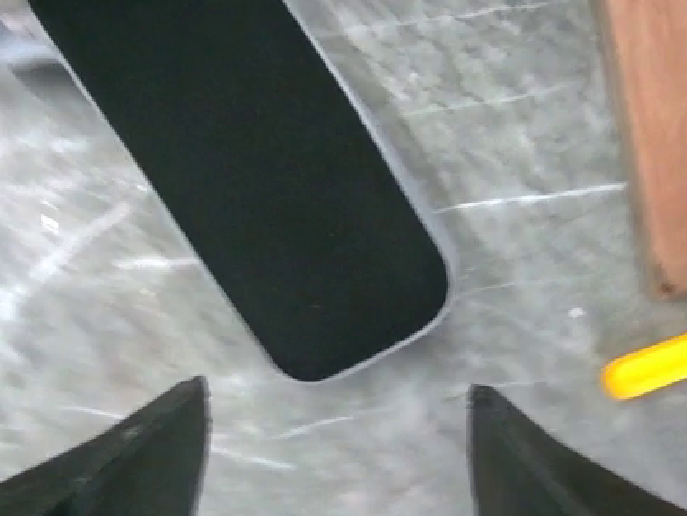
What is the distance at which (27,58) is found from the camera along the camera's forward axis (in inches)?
11.07

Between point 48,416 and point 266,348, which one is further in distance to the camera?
point 48,416

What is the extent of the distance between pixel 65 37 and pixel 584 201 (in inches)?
7.91

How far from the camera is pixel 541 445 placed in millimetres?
102

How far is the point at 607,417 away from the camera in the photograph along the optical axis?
294mm

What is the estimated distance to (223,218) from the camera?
0.790ft

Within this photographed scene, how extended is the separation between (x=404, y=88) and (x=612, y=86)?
82 millimetres

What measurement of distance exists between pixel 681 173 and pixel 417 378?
131mm

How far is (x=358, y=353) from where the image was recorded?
0.797ft

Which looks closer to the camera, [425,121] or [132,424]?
[132,424]

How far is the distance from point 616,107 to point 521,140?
3.9 cm

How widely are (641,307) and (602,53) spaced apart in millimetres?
104

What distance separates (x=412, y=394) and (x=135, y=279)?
0.121 meters

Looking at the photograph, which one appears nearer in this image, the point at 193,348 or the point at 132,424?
the point at 132,424

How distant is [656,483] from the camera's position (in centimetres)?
29.7

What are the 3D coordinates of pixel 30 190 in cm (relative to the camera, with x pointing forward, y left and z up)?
(28.4, 12.2, 2.6)

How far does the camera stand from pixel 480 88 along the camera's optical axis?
0.286 m

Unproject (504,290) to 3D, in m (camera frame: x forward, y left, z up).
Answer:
(0.291, -0.066, -0.014)

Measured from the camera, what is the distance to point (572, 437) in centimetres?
29.5

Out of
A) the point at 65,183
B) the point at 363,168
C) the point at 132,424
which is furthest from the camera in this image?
the point at 65,183

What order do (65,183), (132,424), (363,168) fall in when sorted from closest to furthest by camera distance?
1. (132,424)
2. (363,168)
3. (65,183)

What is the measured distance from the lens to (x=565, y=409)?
294mm

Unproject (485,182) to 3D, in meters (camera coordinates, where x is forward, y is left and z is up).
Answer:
(0.288, -0.057, 0.030)
